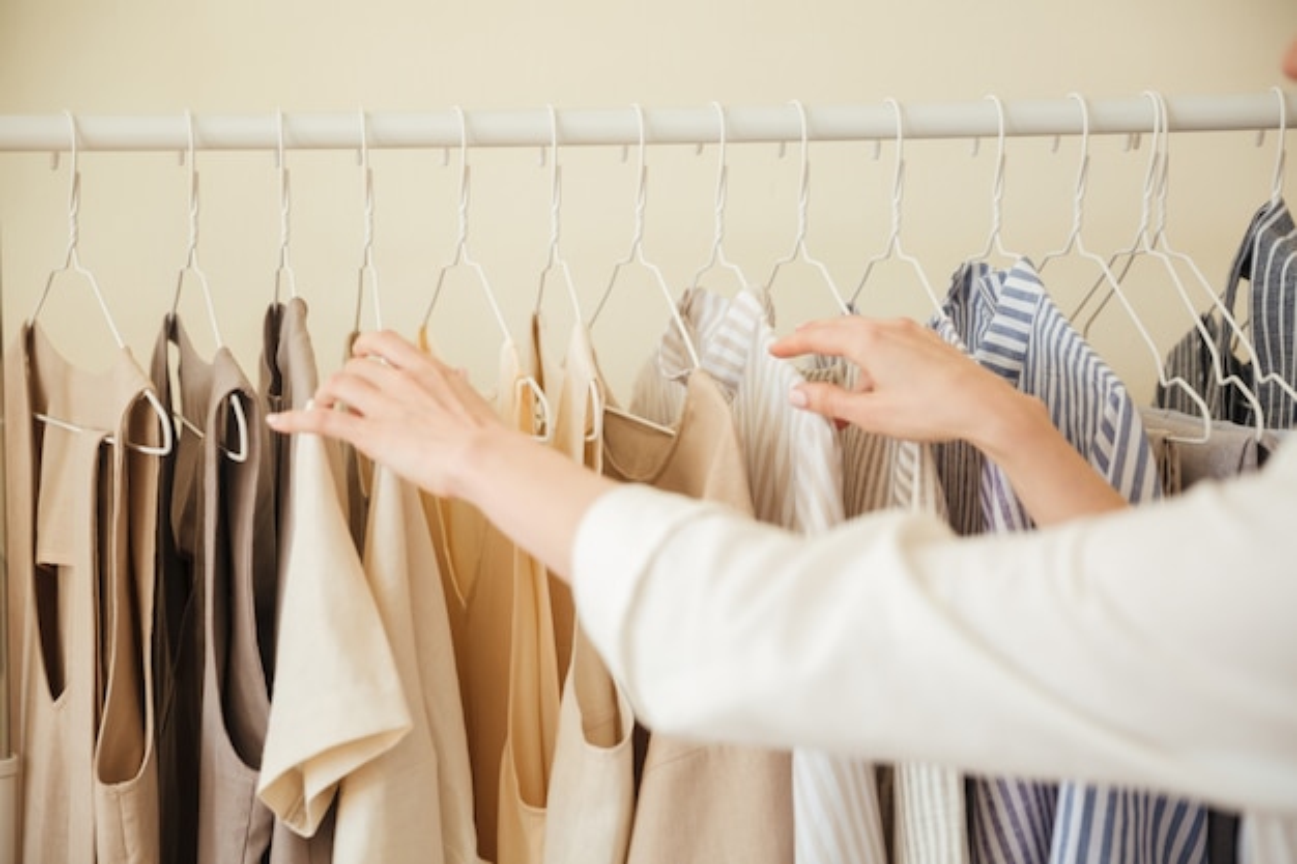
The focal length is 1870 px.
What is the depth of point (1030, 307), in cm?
128.1
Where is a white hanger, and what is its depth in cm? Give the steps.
Location: (208, 303)
Opposite edges: (187, 112), (233, 461)
Span in the image = √((233 - 187)² + (461 - 112)²) = 352 px
True span ≈ 25.0 cm
Distance = focal length · true span / span in the image = 1870 · 25.0 / 352 = 132.8 cm
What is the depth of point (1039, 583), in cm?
88.6
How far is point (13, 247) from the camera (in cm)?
177.3
